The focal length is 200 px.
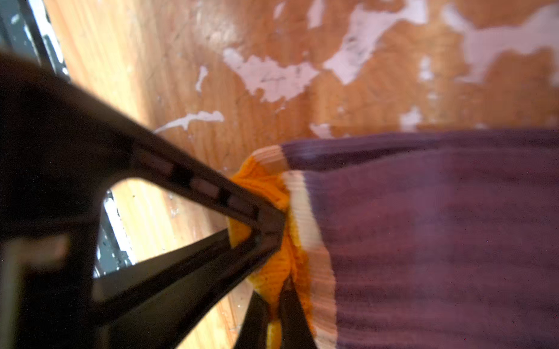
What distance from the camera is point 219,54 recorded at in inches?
3.26

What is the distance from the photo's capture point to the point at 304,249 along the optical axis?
0.091m

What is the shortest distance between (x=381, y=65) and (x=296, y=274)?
0.085 metres

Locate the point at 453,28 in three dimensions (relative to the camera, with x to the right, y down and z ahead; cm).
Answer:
(5.3, -4.2, 6.2)

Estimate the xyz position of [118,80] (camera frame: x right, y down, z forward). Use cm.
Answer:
(-8.2, -4.5, 10.0)

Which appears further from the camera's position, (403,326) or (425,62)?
(403,326)

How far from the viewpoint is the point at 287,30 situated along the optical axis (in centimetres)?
7.4

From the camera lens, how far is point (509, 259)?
0.243ft

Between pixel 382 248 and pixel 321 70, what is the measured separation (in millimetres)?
69

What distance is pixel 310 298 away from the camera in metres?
0.095

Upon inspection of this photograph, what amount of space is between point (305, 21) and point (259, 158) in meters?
0.051

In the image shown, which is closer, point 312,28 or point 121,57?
point 312,28

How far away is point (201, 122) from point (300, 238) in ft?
0.221

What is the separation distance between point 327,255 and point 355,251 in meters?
0.011

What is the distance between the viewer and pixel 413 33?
0.065 meters

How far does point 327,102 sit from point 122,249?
6.36 inches

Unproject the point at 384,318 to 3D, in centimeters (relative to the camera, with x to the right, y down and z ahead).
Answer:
(4.5, 5.8, 9.0)

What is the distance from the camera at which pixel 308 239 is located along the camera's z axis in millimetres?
89

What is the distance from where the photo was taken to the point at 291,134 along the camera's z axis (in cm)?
8.4

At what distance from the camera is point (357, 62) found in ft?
0.232

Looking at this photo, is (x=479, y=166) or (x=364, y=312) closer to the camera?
(x=479, y=166)
